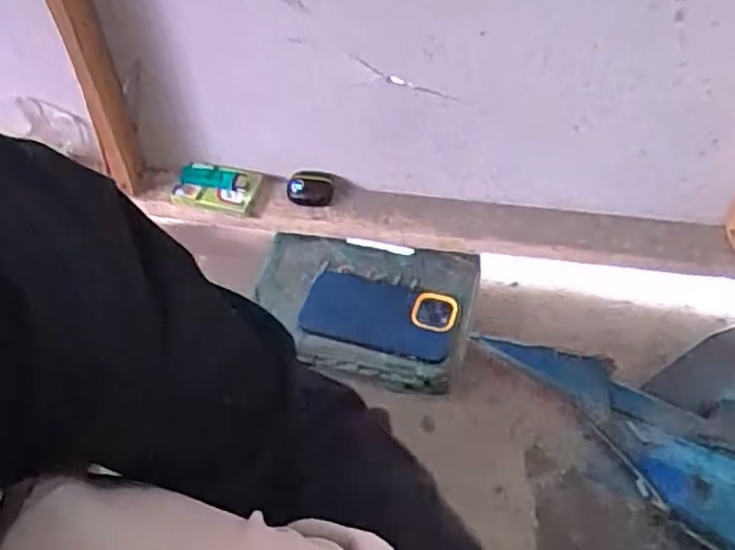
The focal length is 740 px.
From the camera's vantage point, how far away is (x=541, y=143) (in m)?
0.784

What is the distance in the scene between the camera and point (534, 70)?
0.698 metres

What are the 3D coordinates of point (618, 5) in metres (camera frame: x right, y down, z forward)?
(0.208, -0.223, 0.614)

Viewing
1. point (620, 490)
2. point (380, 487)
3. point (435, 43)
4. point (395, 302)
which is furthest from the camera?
point (395, 302)

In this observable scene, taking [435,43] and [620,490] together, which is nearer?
[435,43]

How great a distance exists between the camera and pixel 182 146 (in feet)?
2.985

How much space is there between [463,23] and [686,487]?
1.612ft

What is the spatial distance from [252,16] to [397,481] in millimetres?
525

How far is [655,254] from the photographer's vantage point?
2.638 ft

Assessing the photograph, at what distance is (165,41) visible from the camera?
32.23 inches

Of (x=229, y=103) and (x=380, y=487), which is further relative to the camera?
(x=229, y=103)

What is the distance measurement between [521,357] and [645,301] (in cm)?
19.8

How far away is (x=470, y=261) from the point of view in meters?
0.853

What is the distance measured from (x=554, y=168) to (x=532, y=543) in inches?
15.39

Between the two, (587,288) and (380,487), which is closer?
(380,487)

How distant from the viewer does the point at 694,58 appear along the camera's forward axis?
67.9 cm

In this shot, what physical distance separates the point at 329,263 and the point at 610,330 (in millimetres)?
338

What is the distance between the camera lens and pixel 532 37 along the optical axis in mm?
655

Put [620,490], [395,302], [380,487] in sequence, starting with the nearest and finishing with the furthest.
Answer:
[380,487]
[620,490]
[395,302]

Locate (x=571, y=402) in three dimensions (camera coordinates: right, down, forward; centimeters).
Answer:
(21.4, 13.4, 78.0)

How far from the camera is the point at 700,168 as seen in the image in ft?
2.561

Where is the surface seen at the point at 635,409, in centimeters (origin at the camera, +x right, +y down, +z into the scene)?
(27.4, 13.8, 75.9)

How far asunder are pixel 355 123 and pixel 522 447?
0.392 meters
